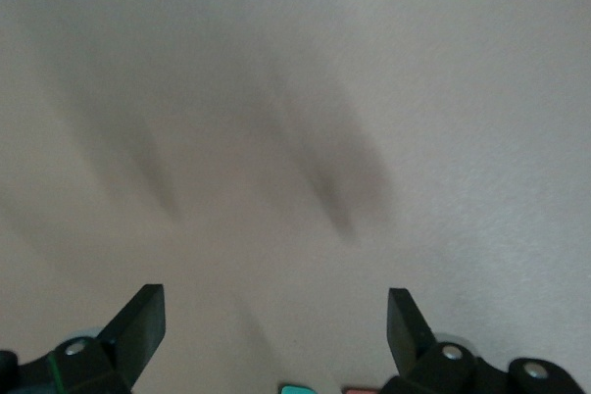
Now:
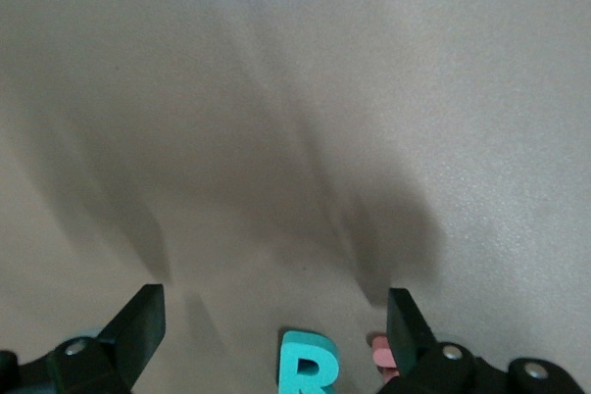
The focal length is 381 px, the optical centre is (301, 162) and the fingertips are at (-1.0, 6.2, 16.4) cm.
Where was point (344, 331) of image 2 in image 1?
[324, 387]
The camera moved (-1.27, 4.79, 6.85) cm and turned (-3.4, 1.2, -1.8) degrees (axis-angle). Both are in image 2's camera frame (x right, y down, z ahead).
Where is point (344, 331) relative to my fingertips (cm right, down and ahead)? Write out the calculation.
In image 1: (324, 387)
Lens distortion: small
With the camera's turn undone = (324, 387) rotated by (3.4, -1.2, 1.8) degrees = (309, 358)
Disparity in x = 309 - 344 = -35 px
Pixels from centre = 309 - 301 = 8 px
Depth = (focal length * move right - pixels from centre * move ahead) / disparity = (381 * (-1.27) - 8 * 6.85) / (-35) = (-483.87 - 54.8) / (-35) = -538.67 / (-35) = 15.4 cm
Right of the camera = (x - centre x) * depth / focal length = (344 - 301) * 15.4 / 381 = 1.7 cm
Down from the camera = (y - centre y) * depth / focal length = (331 - 162) * 15.4 / 381 = 6.8 cm
From the fingertips = (right, down, depth) - fingertips = (1.7, 6.8, 15.4) - (-1.0, 6.2, 16.4) = (2.7, 0.6, -1.0) cm
Between the fingers? maybe
